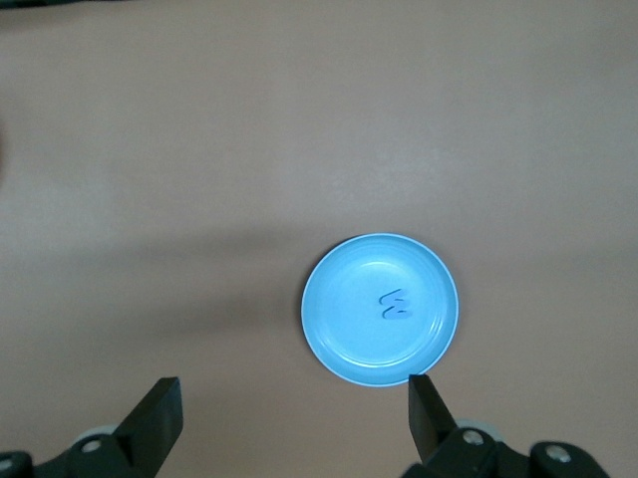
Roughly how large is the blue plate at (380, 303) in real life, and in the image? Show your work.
Physical size ~ 19.6 cm
Opposite edges: (302, 309), (458, 309)
Apparent size = 458 - 302 = 156 px
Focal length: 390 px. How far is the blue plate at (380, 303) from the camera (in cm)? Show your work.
Distance from the camera = focal length * physical size / apparent size = 390 * 19.6 / 156 = 49.0 cm
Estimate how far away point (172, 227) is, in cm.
49.5
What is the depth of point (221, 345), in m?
0.507
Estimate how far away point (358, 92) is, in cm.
48.6
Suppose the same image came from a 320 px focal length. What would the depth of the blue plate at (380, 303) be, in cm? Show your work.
Distance from the camera = focal length * physical size / apparent size = 320 * 19.6 / 156 = 40.2 cm
